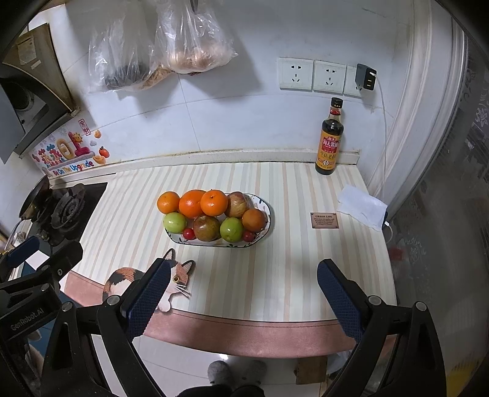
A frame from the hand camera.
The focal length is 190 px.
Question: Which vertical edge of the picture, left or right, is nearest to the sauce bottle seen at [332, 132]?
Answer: Right.

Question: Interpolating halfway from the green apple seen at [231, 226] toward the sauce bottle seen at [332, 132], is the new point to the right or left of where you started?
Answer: Right.

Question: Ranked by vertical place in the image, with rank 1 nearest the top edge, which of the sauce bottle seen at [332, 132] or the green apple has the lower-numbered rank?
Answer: The sauce bottle.

